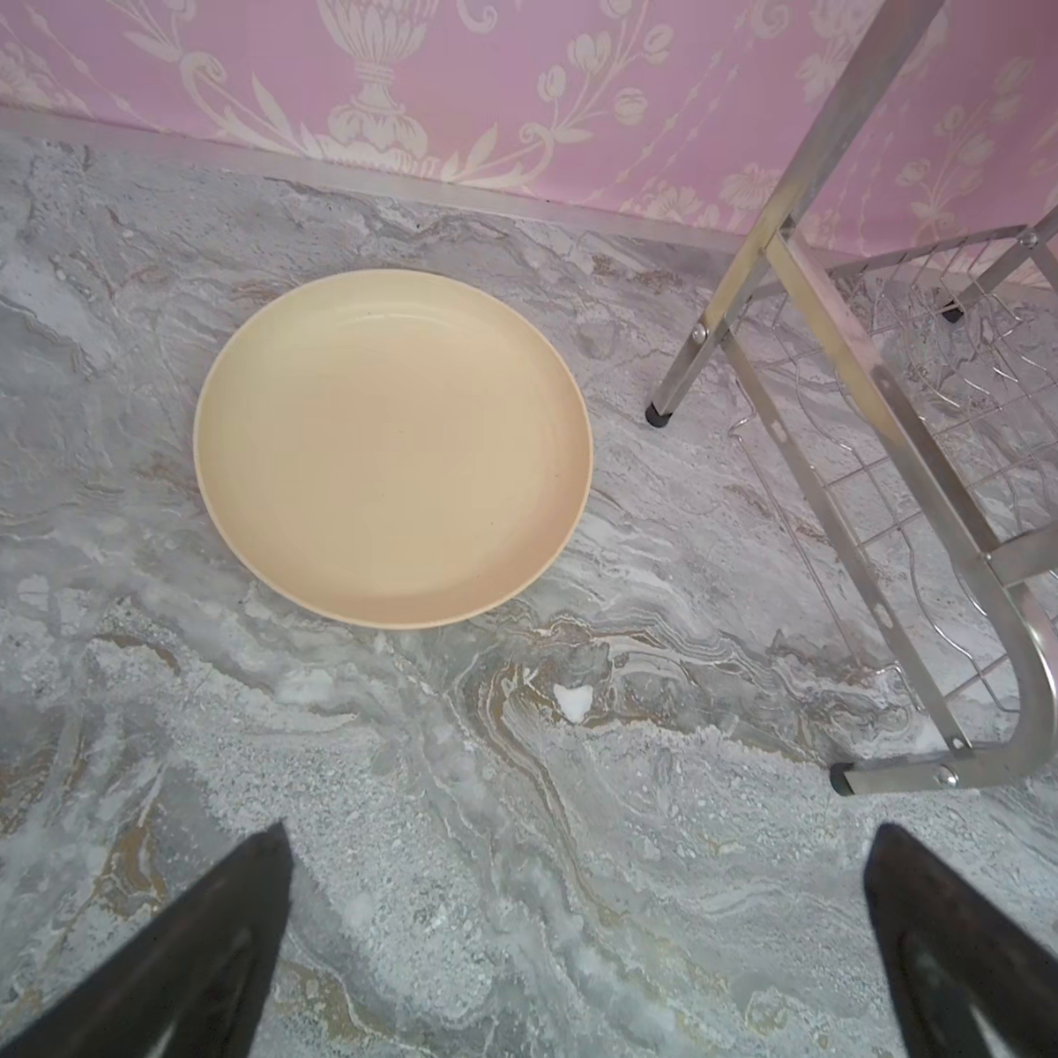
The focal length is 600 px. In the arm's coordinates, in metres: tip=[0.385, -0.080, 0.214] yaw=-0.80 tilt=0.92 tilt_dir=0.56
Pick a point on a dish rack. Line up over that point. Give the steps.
Dish rack: at (1028, 541)
Spot straight below the gripper: (455, 830)
Gap right in the picture ≈ 0.168 m
Gap up in the picture ≈ 0.082 m
Picture right, in the arm's axes = (cos(yaw), sin(yaw)) = (cos(-0.80), sin(-0.80)) = (0.697, -0.717)
Picture up, in the arm's axes = (-sin(yaw), cos(yaw)) = (0.717, 0.697)
Move = gap right × picture right + gap up × picture up = 0.168 × (0.697, -0.717) + 0.082 × (0.717, 0.697) = (0.176, -0.063) m
New position = tip + move = (0.385, -0.080) + (0.176, -0.063) = (0.561, -0.143) m
Length of the move = √(0.176² + (-0.063)²) = 0.187 m
Lined up to begin with (within 0.02 m)? 0.187 ≥ 0.02, so no
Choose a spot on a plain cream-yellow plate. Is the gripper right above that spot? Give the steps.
Plain cream-yellow plate: at (393, 428)
Spot straight below the gripper: (455, 830)
Gap right in the picture ≈ -0.049 m
Gap up in the picture ≈ 0.192 m
Picture right, in the arm's axes = (cos(yaw), sin(yaw)) = (cos(-0.80), sin(-0.80)) = (0.697, -0.717)
Picture up, in the arm's axes = (-sin(yaw), cos(yaw)) = (0.717, 0.697)
Move = gap right × picture right + gap up × picture up = -0.049 × (0.697, -0.717) + 0.192 × (0.717, 0.697) = (0.104, 0.169) m
New position = tip + move = (0.385, -0.080) + (0.104, 0.169) = (0.489, 0.089) m
Length of the move = √(0.104² + 0.169²) = 0.198 m
Lined up (within 0.02 m)? 0.198 ≥ 0.02, so no
